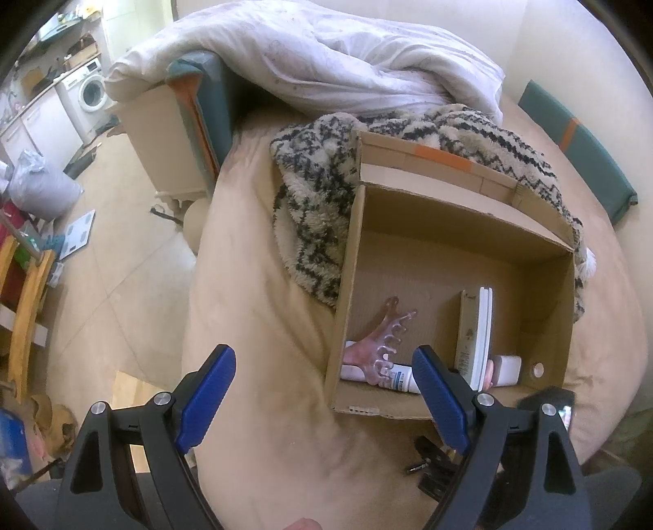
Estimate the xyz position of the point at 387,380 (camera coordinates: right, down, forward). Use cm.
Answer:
(6.4, 10.2, 23.1)

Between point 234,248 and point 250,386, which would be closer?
point 250,386

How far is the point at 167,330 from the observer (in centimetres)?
72.7

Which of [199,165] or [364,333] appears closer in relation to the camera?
[364,333]

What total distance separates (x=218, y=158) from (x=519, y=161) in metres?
0.606

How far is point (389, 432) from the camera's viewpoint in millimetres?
236

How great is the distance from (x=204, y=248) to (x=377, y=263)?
0.807 feet

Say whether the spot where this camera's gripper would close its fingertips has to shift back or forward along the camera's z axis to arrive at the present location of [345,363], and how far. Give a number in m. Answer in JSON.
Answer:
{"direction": "forward", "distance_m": 0.110}

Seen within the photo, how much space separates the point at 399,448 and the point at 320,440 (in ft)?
0.298

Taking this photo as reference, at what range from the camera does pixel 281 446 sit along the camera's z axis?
22.4 cm

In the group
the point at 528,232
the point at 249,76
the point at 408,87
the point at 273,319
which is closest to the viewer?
the point at 528,232

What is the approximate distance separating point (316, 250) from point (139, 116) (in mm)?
707

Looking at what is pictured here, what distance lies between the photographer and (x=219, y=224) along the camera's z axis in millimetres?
355

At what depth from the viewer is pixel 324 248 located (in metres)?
0.290

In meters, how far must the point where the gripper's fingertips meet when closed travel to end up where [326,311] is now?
0.165

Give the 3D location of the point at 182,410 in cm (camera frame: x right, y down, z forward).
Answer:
(-4.6, 4.3, 6.4)

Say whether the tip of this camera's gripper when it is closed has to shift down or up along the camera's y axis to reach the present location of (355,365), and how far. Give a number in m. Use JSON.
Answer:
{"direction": "down", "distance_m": 0.054}

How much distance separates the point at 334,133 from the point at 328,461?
0.463 meters

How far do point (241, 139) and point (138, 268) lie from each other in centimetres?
72.5

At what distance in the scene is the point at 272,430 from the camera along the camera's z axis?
0.759ft

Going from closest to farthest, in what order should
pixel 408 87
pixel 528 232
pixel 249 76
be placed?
pixel 528 232 → pixel 249 76 → pixel 408 87

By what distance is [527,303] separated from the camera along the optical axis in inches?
10.89

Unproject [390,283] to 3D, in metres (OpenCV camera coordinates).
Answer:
(0.078, 0.008, 0.288)

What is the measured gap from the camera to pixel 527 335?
0.869 feet

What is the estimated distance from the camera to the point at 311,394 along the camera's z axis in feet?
0.828

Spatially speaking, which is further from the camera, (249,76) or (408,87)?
(408,87)

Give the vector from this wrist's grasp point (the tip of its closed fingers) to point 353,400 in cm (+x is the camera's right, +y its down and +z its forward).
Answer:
(2.5, 6.9, 6.4)
